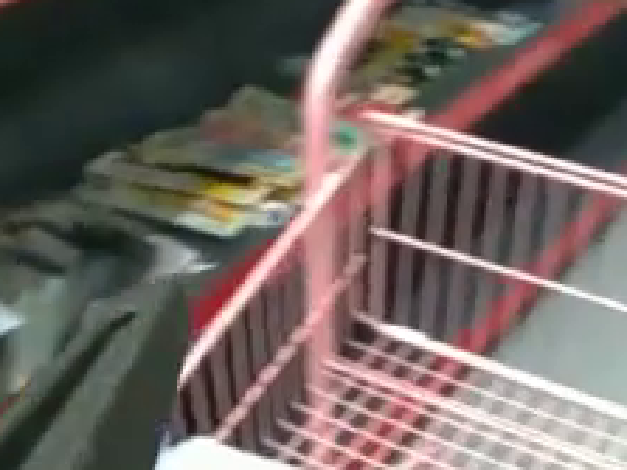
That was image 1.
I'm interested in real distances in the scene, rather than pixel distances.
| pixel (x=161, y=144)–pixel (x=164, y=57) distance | 0.4 feet |
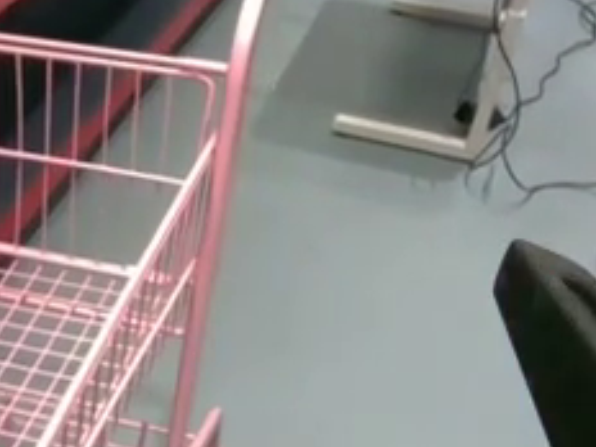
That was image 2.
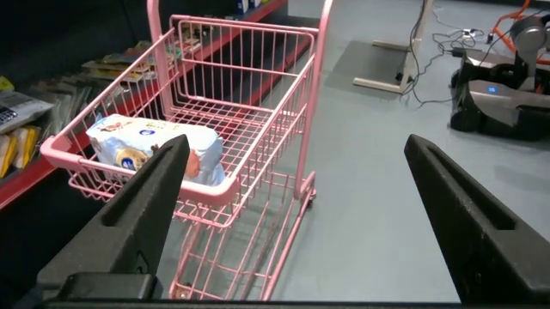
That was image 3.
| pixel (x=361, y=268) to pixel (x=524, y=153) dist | 3.6 feet |
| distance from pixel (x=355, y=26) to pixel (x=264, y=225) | 7.0 feet |
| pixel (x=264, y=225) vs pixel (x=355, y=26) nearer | Pixel (x=264, y=225) |
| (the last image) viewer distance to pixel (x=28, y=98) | 2.5 feet |
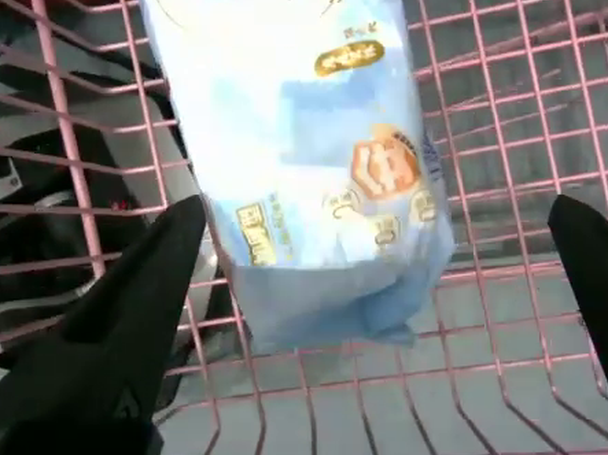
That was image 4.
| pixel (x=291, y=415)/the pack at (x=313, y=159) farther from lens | Pixel (x=291, y=415) |
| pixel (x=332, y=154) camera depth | 0.4 feet |
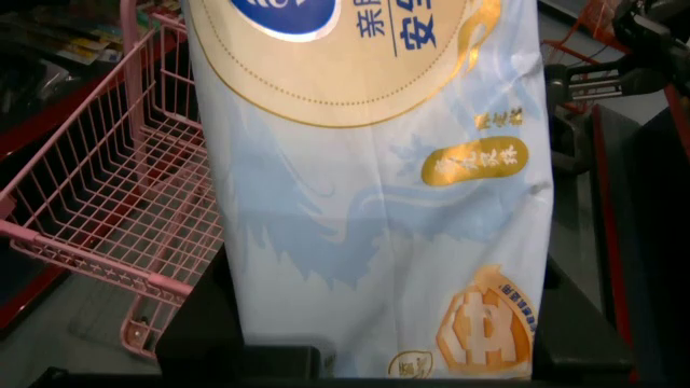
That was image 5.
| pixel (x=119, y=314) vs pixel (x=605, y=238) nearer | Pixel (x=119, y=314) |
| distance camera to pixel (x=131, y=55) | 2.2 feet |
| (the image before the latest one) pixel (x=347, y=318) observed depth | 0.5 feet |
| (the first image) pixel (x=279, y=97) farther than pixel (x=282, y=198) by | 0.6 feet |
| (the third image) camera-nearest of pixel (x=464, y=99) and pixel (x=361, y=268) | Pixel (x=361, y=268) |
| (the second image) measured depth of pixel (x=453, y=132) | 6.9 feet |
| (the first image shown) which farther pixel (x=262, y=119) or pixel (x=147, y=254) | Pixel (x=262, y=119) |
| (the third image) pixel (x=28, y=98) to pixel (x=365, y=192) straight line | 4.0 feet |
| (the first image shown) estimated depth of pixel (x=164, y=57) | 4.2 feet |
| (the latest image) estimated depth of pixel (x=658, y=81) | 4.7 feet |
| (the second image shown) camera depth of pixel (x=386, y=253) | 5.8 feet |
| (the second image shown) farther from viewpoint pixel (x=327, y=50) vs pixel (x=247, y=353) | Pixel (x=327, y=50) |
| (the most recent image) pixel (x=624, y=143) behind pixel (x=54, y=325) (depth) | 3.5 feet |
